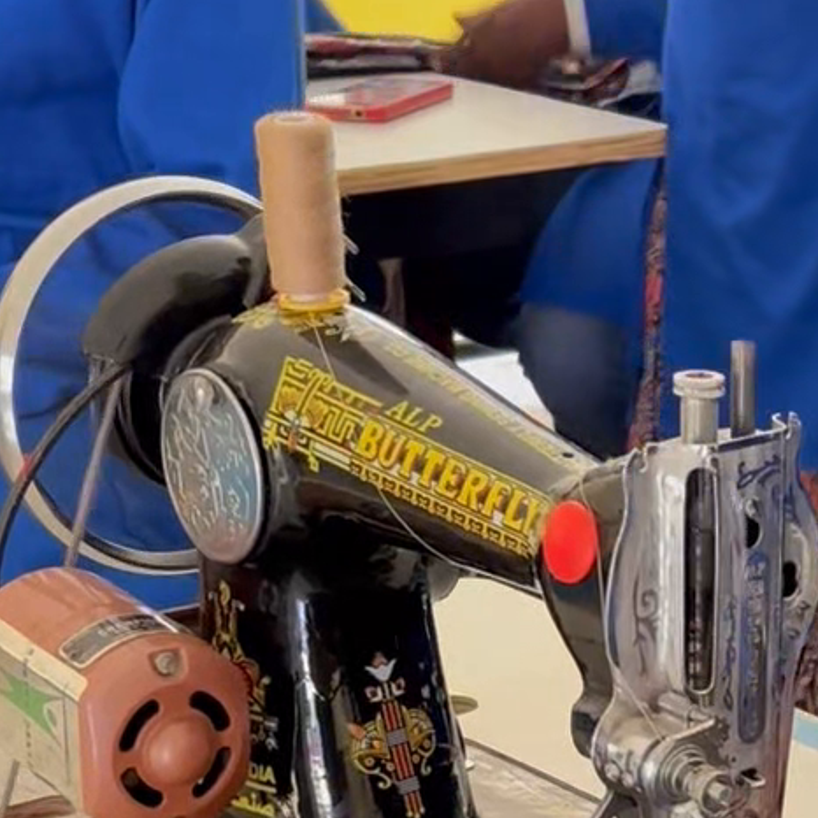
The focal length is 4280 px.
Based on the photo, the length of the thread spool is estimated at 0.3 feet.
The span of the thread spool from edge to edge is 0.1 feet.
